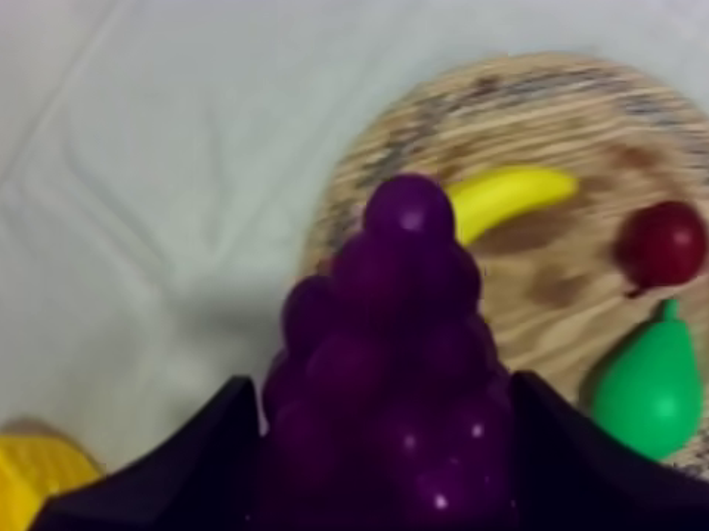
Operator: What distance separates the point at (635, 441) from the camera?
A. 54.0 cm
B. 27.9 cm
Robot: B
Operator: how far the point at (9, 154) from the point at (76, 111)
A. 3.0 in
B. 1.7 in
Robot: A
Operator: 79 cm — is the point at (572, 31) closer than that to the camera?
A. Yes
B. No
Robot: A
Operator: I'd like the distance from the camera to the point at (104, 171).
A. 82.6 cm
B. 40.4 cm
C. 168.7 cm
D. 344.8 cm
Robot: B
